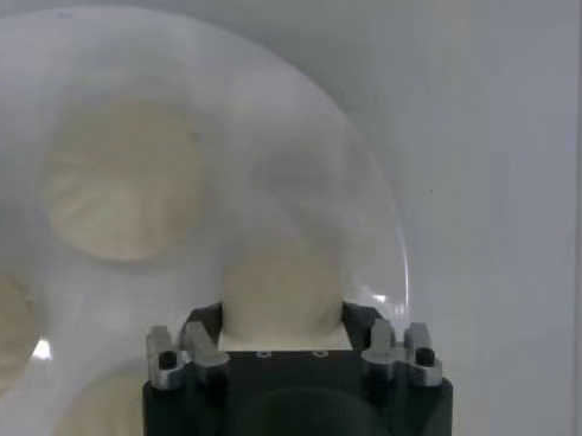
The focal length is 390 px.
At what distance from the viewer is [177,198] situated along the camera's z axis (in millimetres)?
203

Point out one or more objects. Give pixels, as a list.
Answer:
- bun (281, 290)

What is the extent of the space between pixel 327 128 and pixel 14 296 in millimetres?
189

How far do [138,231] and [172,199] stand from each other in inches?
0.95

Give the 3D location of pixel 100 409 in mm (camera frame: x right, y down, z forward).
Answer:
(-104, 104, 202)

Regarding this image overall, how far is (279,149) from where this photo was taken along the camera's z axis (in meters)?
0.227

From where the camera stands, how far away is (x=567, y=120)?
0.325m

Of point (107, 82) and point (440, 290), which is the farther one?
point (440, 290)

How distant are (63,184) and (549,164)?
344mm

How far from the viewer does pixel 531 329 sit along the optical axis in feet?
1.052

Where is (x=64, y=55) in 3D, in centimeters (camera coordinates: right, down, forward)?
(-10.7, -7.7, 17.8)

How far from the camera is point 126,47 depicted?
0.615ft

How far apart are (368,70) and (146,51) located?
0.142 metres

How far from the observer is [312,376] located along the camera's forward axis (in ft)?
0.499

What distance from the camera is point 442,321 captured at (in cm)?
28.9

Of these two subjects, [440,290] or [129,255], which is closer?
[129,255]

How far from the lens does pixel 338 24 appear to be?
0.254 meters

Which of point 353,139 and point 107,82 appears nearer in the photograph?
point 107,82
